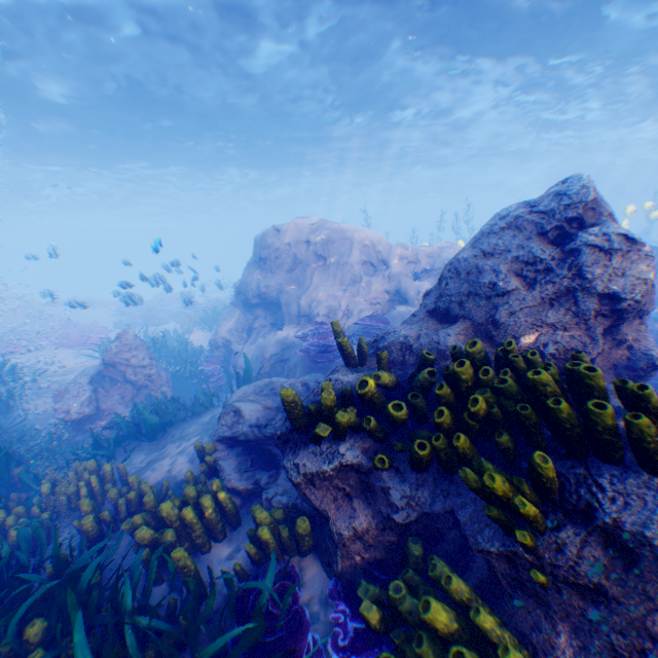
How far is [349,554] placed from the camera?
3.25 m

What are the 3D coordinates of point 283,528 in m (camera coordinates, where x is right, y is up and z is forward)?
(-0.50, -2.21, 3.63)

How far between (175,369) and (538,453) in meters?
12.9

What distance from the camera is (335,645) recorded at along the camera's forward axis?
110 inches

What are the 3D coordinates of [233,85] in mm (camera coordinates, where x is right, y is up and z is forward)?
(-4779, 12218, 16531)

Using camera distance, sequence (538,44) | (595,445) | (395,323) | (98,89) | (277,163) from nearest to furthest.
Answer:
(595,445), (395,323), (538,44), (98,89), (277,163)

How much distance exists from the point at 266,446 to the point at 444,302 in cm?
332

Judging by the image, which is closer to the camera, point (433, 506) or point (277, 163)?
point (433, 506)

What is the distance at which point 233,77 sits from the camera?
622 inches

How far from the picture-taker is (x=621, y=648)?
207 centimetres

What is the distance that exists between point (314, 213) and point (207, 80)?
48.5 m

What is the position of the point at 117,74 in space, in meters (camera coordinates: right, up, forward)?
(-9.67, 11.65, 15.06)

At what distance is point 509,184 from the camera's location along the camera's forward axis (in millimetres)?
45250

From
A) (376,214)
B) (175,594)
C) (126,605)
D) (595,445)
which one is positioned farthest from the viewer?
(376,214)

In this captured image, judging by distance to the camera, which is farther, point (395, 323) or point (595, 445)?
point (395, 323)

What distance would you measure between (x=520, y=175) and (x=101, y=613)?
4958 centimetres

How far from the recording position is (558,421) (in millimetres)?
2223

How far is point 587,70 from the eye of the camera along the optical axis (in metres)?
16.8

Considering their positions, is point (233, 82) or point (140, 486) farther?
point (233, 82)

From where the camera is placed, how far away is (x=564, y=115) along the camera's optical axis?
2248 centimetres

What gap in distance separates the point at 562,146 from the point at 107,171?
40856 mm

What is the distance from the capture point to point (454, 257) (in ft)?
14.1

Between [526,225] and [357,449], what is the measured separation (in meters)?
3.31
